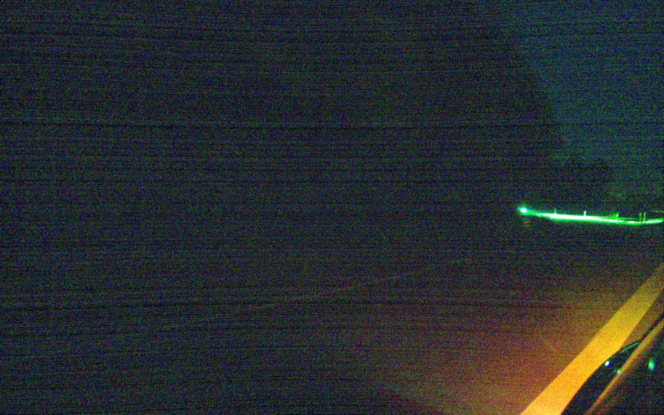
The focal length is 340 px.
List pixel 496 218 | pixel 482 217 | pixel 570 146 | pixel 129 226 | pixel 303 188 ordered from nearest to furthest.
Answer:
1. pixel 129 226
2. pixel 303 188
3. pixel 482 217
4. pixel 496 218
5. pixel 570 146

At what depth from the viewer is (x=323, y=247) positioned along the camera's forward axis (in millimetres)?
9811

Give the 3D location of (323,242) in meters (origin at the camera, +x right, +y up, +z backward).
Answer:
(-0.13, -1.13, -10.38)

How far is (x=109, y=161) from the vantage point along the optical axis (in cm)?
743

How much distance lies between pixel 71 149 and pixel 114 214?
2.06 metres

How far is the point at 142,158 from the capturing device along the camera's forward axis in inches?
306

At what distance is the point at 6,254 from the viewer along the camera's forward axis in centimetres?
595

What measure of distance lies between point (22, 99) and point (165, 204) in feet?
10.9

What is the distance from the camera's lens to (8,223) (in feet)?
23.6

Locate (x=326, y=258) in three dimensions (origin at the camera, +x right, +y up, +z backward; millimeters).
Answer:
(-12, -1380, -8936)

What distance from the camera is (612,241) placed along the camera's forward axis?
15.5 meters

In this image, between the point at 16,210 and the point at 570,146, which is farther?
the point at 570,146

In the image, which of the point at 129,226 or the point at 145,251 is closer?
the point at 145,251

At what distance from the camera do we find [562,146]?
30.0 m

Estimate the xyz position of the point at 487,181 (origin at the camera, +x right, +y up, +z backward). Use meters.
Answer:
(10.78, 1.42, -23.08)

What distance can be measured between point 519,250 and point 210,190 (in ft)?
34.2

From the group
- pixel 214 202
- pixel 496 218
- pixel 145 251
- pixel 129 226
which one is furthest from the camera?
pixel 496 218

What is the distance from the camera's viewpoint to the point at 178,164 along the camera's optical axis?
27.1 feet

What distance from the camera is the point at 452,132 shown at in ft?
49.4

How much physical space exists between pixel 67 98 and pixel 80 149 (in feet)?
3.20

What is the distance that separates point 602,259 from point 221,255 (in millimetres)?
10495

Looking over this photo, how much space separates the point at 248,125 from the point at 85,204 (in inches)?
168
